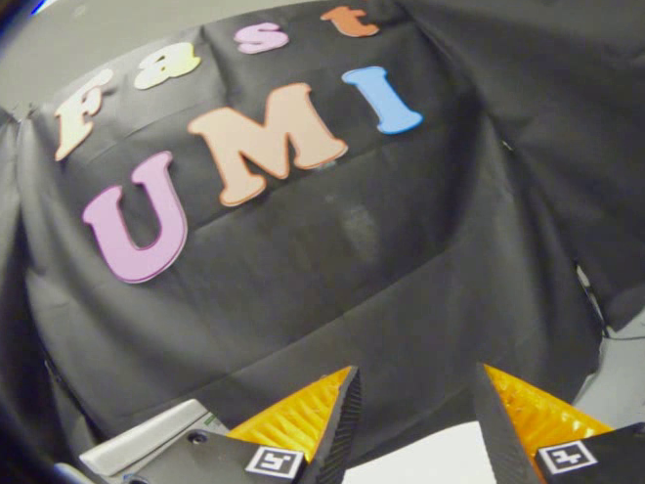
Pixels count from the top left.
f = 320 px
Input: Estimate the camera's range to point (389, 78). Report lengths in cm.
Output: 82.6 cm
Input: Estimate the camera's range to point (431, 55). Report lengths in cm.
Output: 89.7 cm
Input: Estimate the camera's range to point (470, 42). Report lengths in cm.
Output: 81.1 cm
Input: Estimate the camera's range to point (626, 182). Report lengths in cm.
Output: 55.4 cm
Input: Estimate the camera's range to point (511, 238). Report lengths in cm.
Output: 75.1 cm
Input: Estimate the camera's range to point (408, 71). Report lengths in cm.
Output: 84.7 cm
